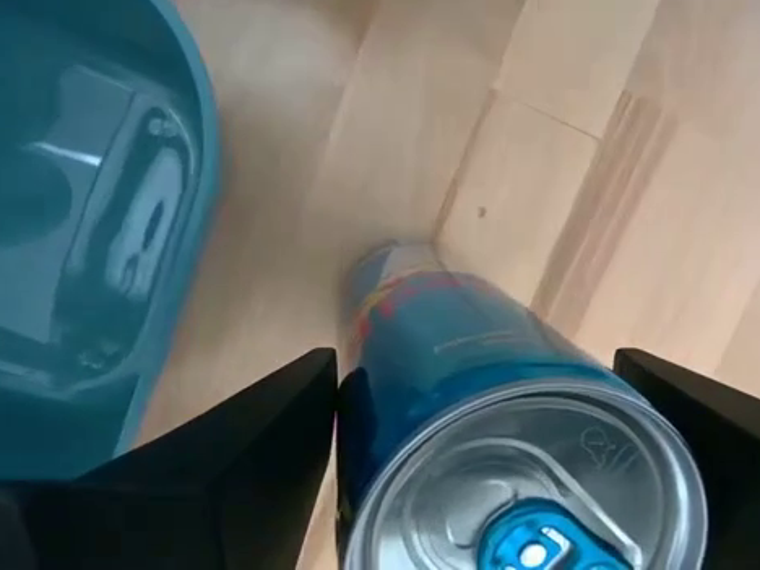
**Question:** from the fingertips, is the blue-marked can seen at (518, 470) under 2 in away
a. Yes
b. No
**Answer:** a

